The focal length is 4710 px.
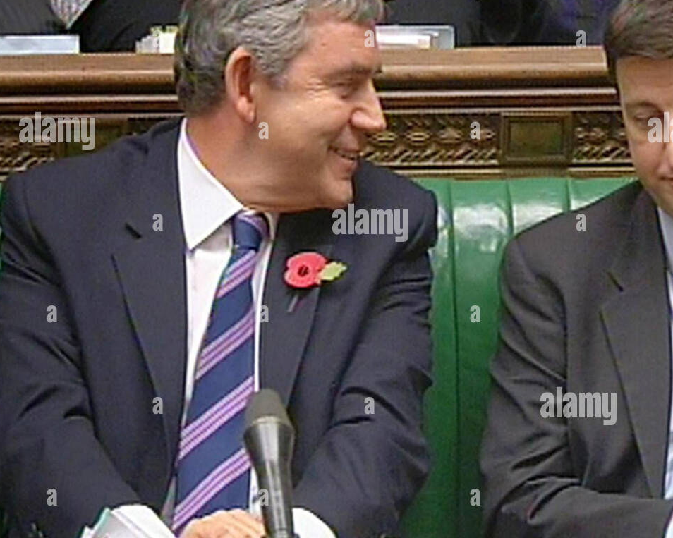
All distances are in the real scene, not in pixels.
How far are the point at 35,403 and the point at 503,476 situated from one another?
521mm

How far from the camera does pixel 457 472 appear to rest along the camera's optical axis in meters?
5.64

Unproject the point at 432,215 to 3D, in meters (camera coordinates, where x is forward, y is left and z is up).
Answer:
(5.44, -0.11, 0.06)

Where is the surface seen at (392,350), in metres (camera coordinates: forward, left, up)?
(5.29, -0.06, -0.09)

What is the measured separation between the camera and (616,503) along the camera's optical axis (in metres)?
4.94

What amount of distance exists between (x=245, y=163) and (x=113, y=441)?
1.17 ft

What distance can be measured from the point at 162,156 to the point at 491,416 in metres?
0.50

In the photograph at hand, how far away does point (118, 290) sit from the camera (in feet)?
17.2

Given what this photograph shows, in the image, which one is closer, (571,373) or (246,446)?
(246,446)

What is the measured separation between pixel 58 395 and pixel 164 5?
1.36m

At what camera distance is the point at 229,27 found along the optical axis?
5.26 metres

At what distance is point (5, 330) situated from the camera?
530 cm

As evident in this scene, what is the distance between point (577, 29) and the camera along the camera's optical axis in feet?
21.2

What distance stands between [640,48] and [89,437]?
73 cm

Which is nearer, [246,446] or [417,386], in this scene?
[246,446]

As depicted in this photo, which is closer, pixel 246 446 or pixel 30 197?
pixel 246 446

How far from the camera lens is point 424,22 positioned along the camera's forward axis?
651 centimetres

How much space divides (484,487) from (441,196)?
23.4 inches

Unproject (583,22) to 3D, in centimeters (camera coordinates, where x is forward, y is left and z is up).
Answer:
(647, -34, 34)

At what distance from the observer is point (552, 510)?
501cm

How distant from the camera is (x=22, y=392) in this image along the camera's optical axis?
5183mm
